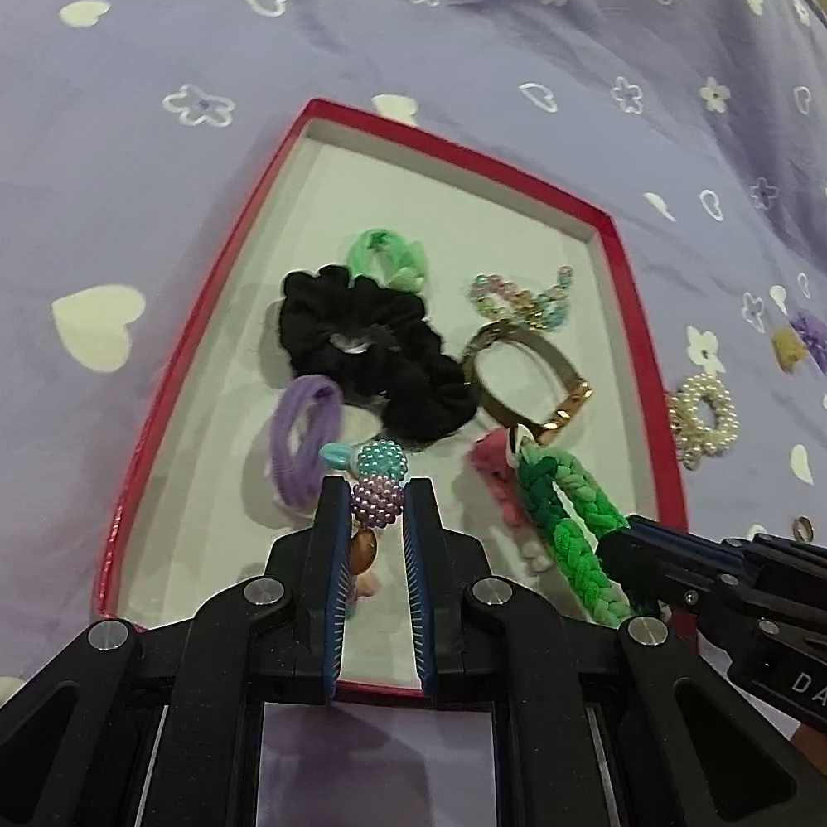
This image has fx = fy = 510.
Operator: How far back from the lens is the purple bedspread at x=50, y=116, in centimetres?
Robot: 21.1 centimetres
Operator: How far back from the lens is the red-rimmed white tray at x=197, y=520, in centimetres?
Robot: 15.4 centimetres
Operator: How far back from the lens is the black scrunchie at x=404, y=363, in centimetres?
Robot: 19.0 centimetres
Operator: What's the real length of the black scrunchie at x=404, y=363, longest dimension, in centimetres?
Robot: 9.0 centimetres
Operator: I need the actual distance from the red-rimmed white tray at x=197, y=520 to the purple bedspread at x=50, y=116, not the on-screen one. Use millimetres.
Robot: 226 millimetres
